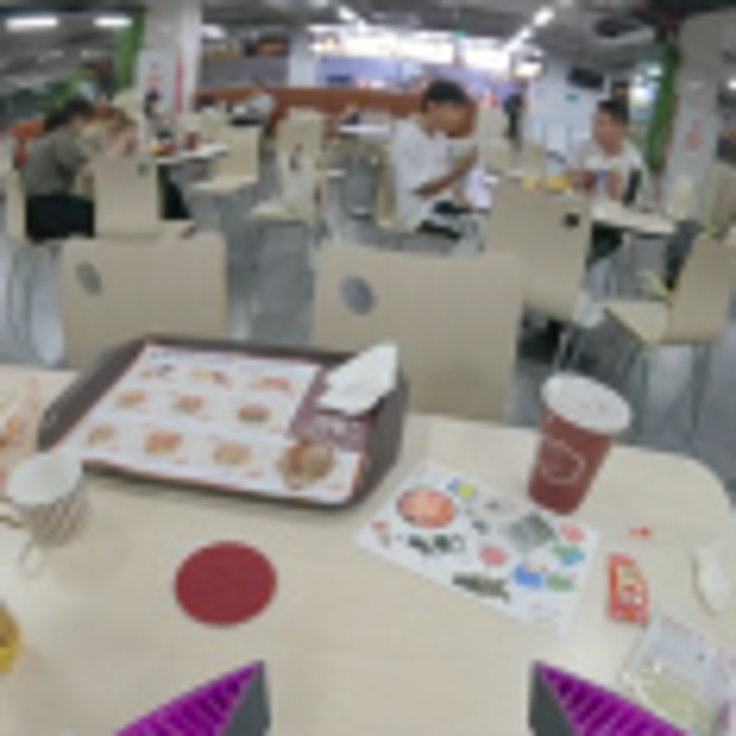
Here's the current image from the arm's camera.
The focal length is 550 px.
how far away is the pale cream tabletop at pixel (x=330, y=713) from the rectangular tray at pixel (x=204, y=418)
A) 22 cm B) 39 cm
B)
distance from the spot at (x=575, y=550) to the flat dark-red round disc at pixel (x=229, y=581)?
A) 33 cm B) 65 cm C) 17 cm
A)
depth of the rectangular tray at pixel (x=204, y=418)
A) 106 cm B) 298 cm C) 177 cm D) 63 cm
D)
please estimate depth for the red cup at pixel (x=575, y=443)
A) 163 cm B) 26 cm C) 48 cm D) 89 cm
C)
